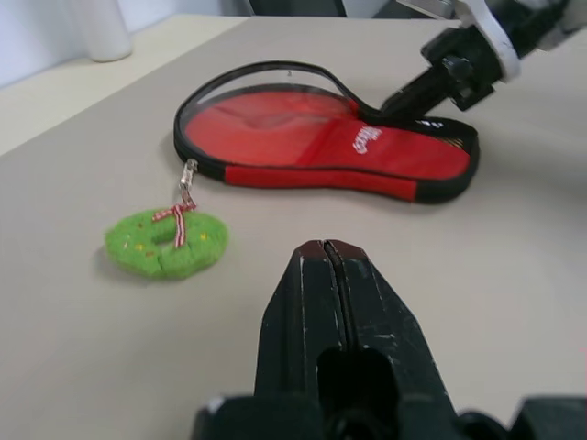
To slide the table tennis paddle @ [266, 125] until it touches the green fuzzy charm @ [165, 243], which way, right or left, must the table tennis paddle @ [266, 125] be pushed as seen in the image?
Left.
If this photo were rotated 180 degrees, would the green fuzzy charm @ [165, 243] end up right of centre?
Yes.
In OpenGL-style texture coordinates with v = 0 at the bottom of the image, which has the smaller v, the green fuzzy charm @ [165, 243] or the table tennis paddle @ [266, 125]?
The green fuzzy charm.
